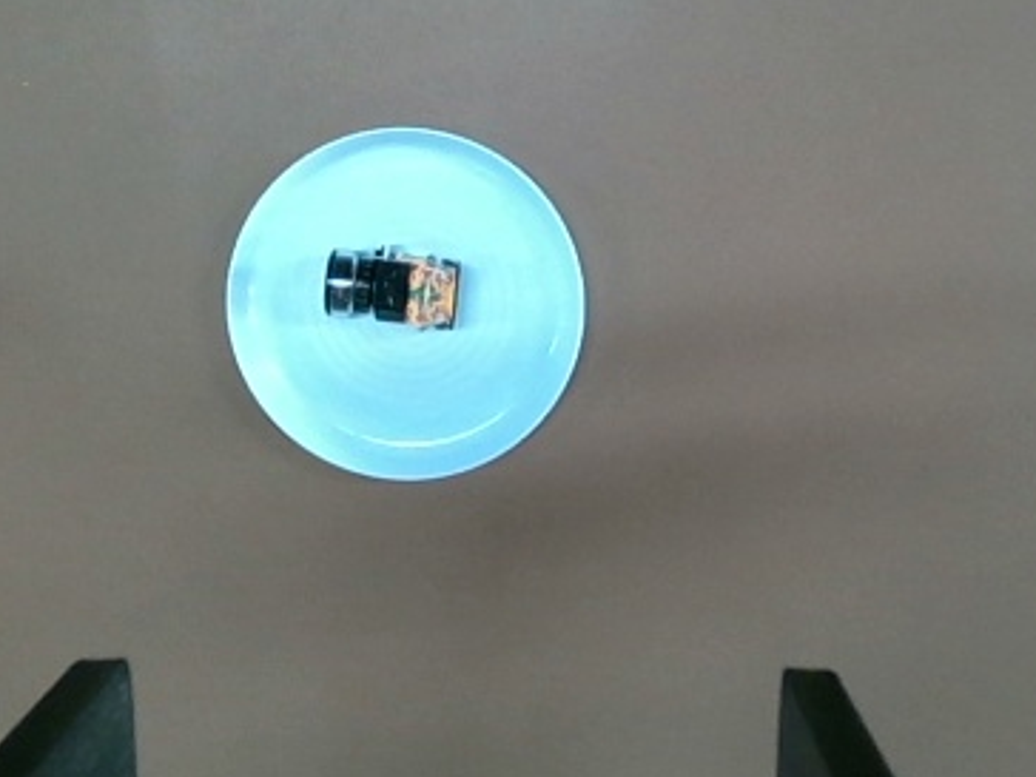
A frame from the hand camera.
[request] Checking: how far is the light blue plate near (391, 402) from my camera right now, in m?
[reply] 0.589
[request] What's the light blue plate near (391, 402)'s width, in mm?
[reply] 184
